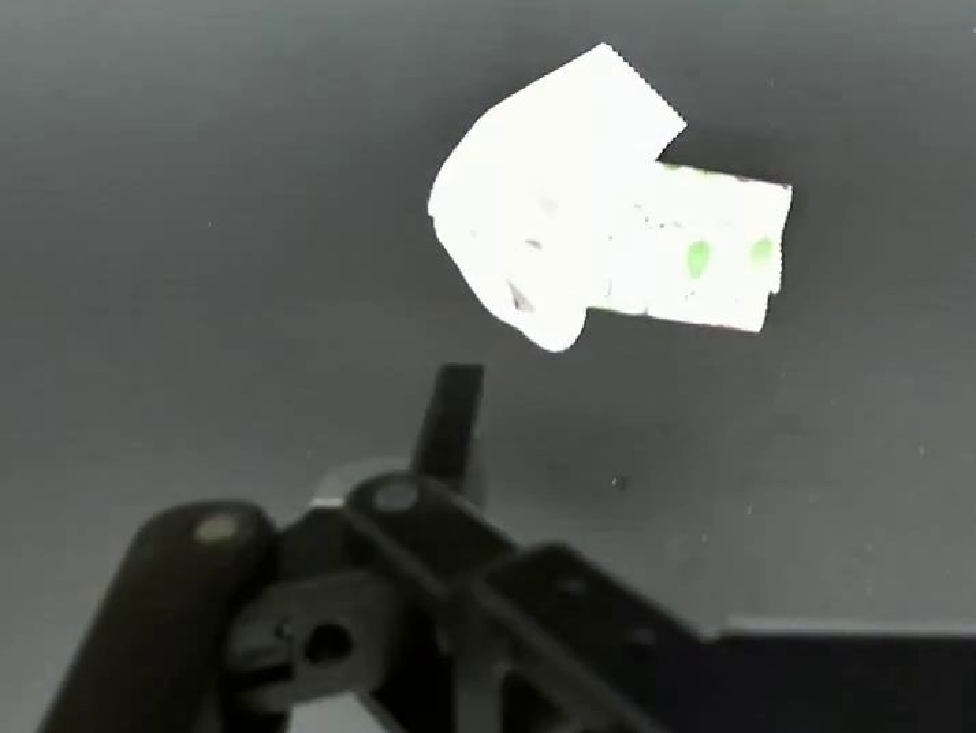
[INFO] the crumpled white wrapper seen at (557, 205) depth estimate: 45.6cm.
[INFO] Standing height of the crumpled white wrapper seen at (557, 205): 2.8cm.
